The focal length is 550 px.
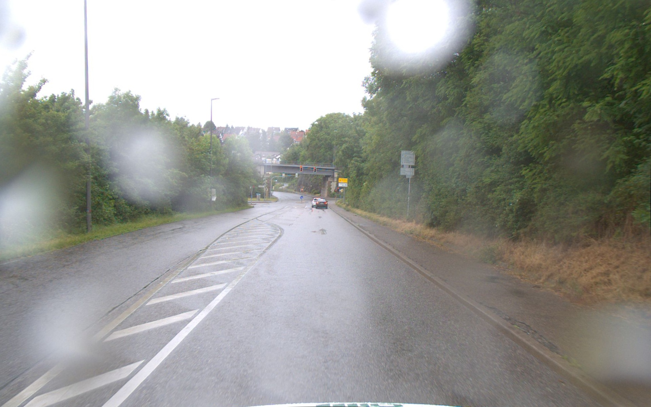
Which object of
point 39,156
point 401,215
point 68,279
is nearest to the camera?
point 68,279

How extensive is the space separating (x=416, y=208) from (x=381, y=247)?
1289 centimetres

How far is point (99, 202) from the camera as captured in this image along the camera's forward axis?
2386 cm

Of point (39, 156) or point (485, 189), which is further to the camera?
point (39, 156)

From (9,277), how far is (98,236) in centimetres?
949

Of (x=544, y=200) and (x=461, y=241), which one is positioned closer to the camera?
(x=544, y=200)

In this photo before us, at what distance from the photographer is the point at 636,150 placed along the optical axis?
1051cm

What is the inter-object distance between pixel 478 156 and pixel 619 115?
656cm

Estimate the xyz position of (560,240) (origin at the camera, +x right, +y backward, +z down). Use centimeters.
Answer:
(488, -1165, 82)

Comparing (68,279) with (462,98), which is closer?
(68,279)

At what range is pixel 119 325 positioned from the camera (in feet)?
21.8

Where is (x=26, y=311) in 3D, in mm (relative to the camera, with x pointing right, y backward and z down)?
(-4176, -7522, 1455)

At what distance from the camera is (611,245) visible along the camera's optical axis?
10.1m

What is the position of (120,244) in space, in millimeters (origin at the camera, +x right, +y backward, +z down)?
(-6859, -17893, 1361)

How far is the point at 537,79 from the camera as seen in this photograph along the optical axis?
12.2 m

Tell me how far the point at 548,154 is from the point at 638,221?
397 cm

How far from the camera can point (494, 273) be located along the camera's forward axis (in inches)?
456

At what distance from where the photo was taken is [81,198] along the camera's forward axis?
2312 centimetres

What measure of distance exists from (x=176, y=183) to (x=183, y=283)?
28.9 metres

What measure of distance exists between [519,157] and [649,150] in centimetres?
345

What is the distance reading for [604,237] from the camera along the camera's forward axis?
1049 centimetres

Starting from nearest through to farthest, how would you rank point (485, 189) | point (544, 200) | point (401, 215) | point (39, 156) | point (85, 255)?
point (544, 200), point (85, 255), point (485, 189), point (39, 156), point (401, 215)

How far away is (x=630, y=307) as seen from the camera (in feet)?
26.0
